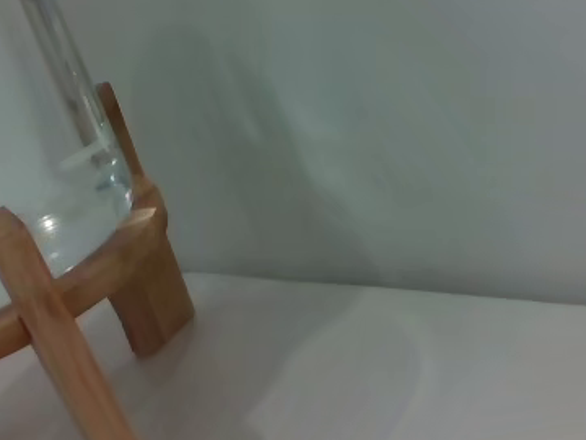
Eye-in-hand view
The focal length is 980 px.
Where along the depth axis is point (542, 54), counting from the camera?
(A) 16.0 inches
(B) 8.0 inches
(C) 4.0 inches
(D) 32.2 inches
(A) 16.0 inches
Where along the depth axis is point (218, 385), counting from the camera?
(A) 9.0 inches
(B) 2.0 inches
(C) 4.2 inches
(D) 19.3 inches
(D) 19.3 inches
Where along the depth axis is point (469, 43), counting from the camera?
(A) 9.2 inches
(B) 16.6 inches
(C) 30.1 inches
(B) 16.6 inches
Where along the depth axis is point (370, 312), counting from the camera?
(A) 14.0 inches
(B) 20.0 inches
(B) 20.0 inches
Where along the depth axis is point (290, 59), counting from the camera?
(A) 35.9 inches
(B) 10.1 inches
(C) 19.0 inches
(C) 19.0 inches
Where along the depth axis is point (80, 12), counting from the camera?
(A) 9.8 inches
(B) 21.8 inches
(C) 14.6 inches
(B) 21.8 inches
How far is point (494, 408) from where the picture was taken?
(A) 9.1 inches
(B) 28.3 inches
(C) 16.1 inches
(D) 5.2 inches
(C) 16.1 inches
Point (370, 312) from point (469, 43), distance?
(A) 6.1 inches
(B) 4.0 inches
(C) 9.3 inches
(D) 14.2 inches
(A) 6.1 inches
